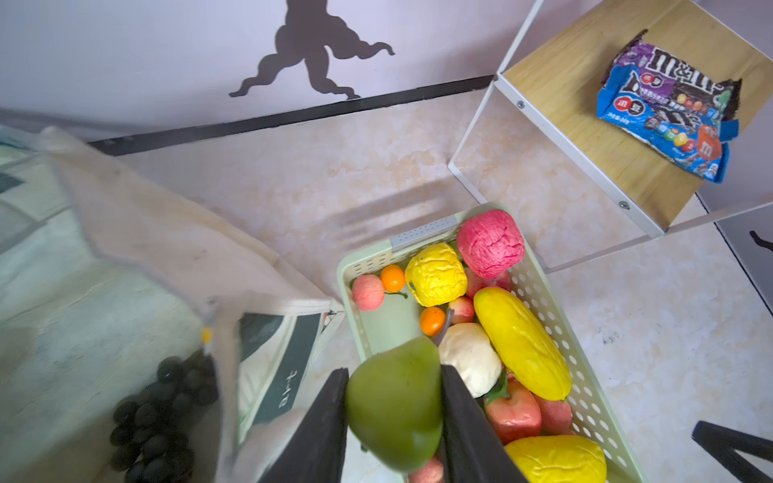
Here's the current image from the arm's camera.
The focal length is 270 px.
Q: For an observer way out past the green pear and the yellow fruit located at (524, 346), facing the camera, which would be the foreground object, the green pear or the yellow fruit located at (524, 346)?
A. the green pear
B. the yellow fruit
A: B.
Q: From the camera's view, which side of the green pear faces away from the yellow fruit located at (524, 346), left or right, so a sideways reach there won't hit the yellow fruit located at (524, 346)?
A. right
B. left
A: B.
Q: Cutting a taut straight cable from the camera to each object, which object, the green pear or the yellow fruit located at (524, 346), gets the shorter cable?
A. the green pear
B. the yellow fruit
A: A.
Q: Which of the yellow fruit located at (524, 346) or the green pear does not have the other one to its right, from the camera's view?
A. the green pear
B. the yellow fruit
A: B.
